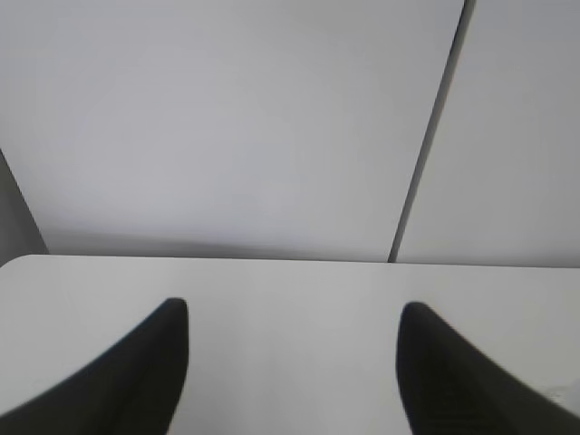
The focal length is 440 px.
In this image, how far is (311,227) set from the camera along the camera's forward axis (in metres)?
0.46

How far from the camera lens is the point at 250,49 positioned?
0.33 meters

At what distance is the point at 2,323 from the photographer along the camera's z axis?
0.41 metres

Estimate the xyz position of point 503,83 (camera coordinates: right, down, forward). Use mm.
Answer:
(166, -92, 350)

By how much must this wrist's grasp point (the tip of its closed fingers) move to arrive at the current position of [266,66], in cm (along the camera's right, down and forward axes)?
(-2.0, -13.5, 22.2)

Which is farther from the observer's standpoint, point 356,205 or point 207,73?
point 356,205

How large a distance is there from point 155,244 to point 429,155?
0.988ft

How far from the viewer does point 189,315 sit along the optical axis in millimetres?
428

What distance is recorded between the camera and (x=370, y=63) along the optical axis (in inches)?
13.32

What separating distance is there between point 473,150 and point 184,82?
0.829 feet

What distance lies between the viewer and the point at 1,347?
15.54 inches

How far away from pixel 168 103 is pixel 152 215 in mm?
137

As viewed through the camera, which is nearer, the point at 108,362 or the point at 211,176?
the point at 108,362

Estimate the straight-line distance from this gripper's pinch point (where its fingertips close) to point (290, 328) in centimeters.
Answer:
31.4

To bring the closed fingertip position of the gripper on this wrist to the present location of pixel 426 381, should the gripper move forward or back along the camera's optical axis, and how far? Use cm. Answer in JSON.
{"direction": "back", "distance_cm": 2.1}

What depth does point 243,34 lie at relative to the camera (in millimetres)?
325

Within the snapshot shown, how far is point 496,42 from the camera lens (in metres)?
0.33

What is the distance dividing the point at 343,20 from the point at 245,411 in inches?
12.24

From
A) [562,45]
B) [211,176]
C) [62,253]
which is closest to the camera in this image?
[562,45]

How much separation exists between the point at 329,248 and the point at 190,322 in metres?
0.16

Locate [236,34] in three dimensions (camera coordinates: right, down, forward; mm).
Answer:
(-39, -122, 326)

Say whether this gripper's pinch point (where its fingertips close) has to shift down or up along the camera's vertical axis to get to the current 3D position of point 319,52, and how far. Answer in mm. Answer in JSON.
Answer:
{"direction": "up", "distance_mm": 144}

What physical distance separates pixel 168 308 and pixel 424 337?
60 mm

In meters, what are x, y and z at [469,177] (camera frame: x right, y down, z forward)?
(0.166, -0.023, 0.415)

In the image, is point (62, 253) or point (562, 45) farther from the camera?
point (62, 253)

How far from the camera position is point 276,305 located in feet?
1.45

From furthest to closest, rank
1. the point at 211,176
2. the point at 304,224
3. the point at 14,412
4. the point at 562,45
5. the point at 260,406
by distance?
1. the point at 304,224
2. the point at 211,176
3. the point at 260,406
4. the point at 562,45
5. the point at 14,412
